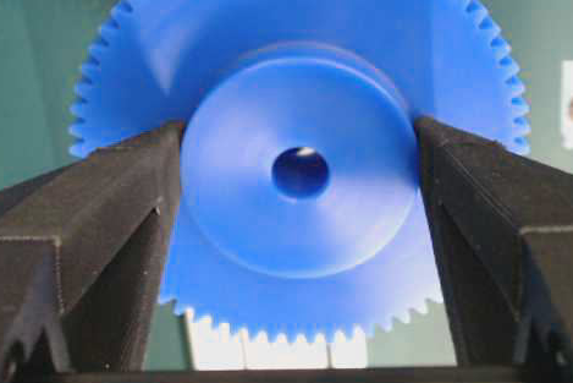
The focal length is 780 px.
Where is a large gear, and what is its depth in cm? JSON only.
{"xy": [299, 45], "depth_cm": 15.5}
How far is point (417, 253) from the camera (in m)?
0.169
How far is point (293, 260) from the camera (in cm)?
16.4
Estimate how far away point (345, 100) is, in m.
0.151
